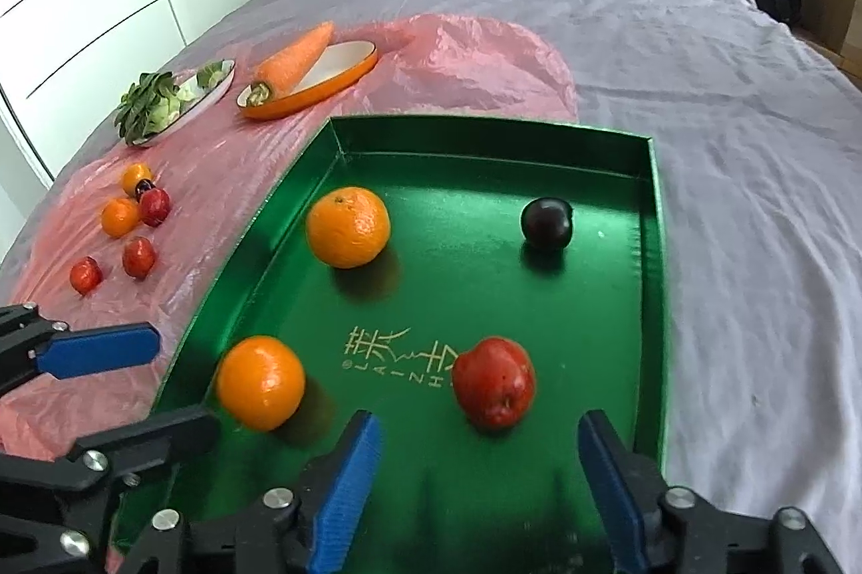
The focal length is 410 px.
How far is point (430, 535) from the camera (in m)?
0.14
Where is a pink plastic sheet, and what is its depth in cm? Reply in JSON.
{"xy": [219, 164], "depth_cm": 29.9}
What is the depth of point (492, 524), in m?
0.14
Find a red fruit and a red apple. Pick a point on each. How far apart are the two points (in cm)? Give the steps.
Red fruit: pixel (492, 377), depth ≈ 14.8 cm
Red apple: pixel (152, 200), depth ≈ 26.8 cm
Offset across the image ≈ 31.8 cm
Depth offset = 26.8 - 14.8 = 12.0 cm
Total distance = sqrt(offset across the image^2 + depth offset^2) = sqrt(31.8^2 + 12.0^2) = 34.0 cm
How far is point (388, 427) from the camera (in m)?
0.17
